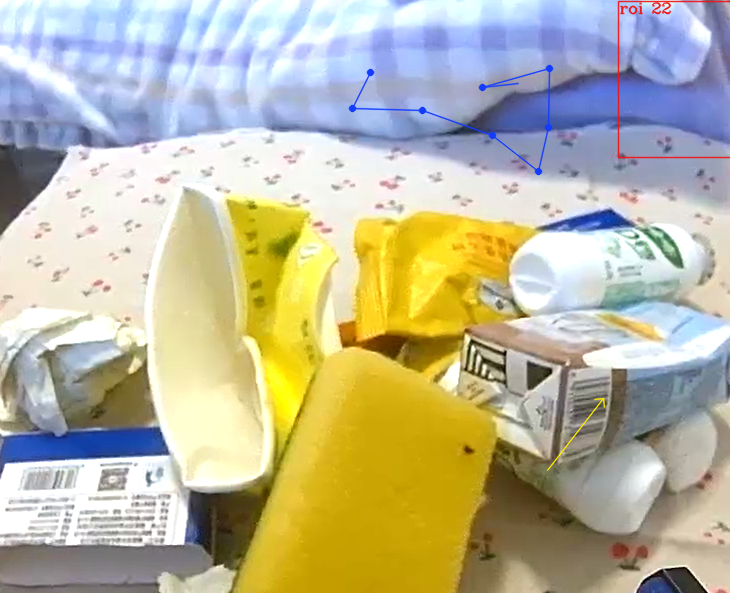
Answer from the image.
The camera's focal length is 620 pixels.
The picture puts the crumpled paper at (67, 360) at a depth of 11.1 in.
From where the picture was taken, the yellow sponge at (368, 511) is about 8.2 in away.
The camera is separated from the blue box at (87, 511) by 9.3 in.
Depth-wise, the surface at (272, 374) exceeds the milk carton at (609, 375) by 1.5 in.
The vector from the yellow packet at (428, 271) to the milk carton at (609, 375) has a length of 4.2 in.
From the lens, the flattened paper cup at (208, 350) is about 10.9 in away.
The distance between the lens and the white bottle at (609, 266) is 11.6 in.
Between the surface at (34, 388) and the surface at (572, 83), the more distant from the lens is the surface at (572, 83).
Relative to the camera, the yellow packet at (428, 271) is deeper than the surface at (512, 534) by 2.1 in.
